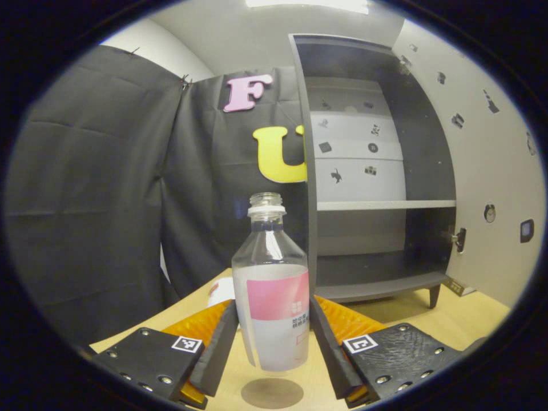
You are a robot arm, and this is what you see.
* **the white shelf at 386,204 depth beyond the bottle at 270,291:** 22cm
